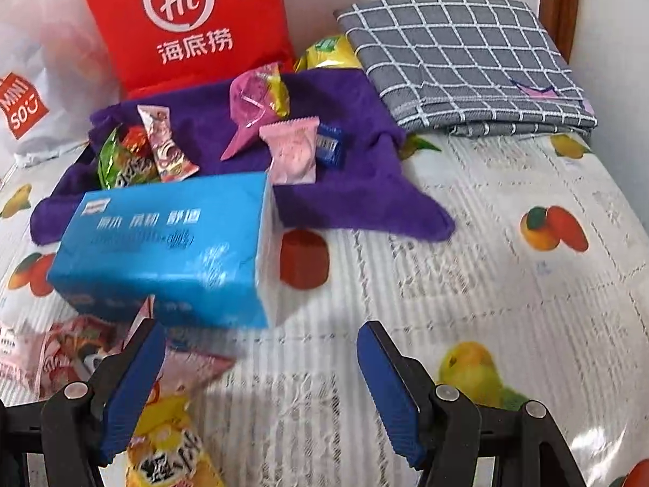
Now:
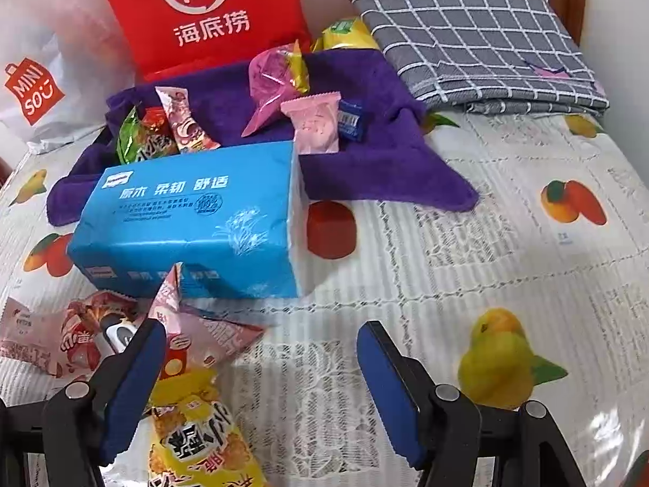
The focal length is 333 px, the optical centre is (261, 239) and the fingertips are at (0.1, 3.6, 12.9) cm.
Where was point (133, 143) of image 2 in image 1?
[114, 165]
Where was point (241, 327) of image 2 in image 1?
[213, 357]
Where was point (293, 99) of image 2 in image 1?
[271, 124]
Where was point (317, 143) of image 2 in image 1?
[293, 171]
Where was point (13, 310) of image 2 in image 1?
out of view
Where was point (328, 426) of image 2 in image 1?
[295, 454]
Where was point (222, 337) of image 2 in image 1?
[194, 366]
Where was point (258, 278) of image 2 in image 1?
[229, 310]
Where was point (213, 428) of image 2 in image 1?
[182, 456]
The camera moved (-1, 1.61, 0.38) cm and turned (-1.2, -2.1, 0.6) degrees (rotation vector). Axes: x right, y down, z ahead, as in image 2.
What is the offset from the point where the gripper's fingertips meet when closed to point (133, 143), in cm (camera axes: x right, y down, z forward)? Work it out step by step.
In image 1: (114, 165)
Lens distortion: too large to triangulate
Depth ≈ 28.8 cm
Right of the camera ≈ -12.0 cm
Down from the camera ≈ -9.1 cm
Offset = (right, down, depth) − fingertips = (-12.0, -9.1, 28.8) − (0.1, 3.6, 12.9) = (-12.1, -12.7, 15.9) cm
Would the fingertips close on that exact spot? no
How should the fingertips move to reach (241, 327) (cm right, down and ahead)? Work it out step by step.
In image 1: (213, 357)
Lens distortion: too large to triangulate
Depth ≈ 18.5 cm
Right of the camera = (x − centre x) × depth ÷ focal length = (241 − 261) × 18.5 ÷ 333 = -1.1 cm
Down from the camera = (y − centre y) × depth ÷ focal length = (327 − 239) × 18.5 ÷ 333 = 4.9 cm
Offset = (right, down, depth) − fingertips = (-1.1, 4.9, 18.5) − (0.1, 3.6, 12.9) = (-1.2, 1.3, 5.6) cm
Would the fingertips close on that exact spot? no
